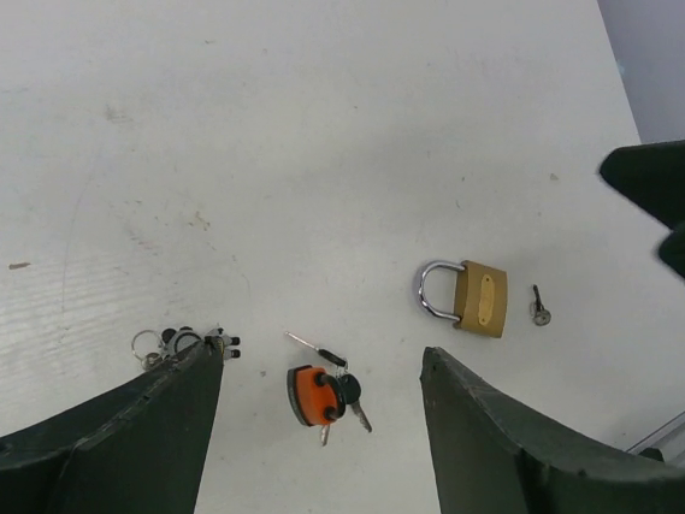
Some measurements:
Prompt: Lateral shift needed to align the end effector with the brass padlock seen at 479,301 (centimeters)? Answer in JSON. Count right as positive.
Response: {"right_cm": 13.7}

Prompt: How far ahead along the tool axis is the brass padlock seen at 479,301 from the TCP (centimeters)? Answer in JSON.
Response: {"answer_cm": 22.7}

